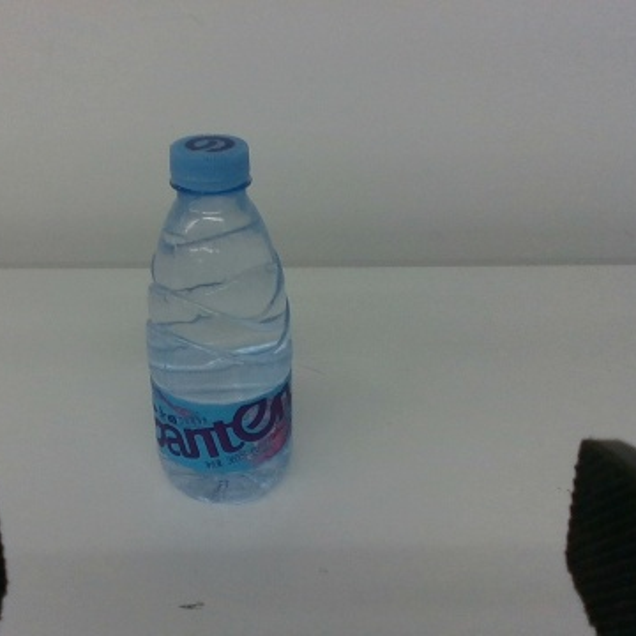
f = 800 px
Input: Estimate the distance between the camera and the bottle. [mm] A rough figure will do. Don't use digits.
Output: three hundred eighteen millimetres
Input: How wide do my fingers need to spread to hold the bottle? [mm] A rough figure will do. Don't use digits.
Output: fifty-eight millimetres
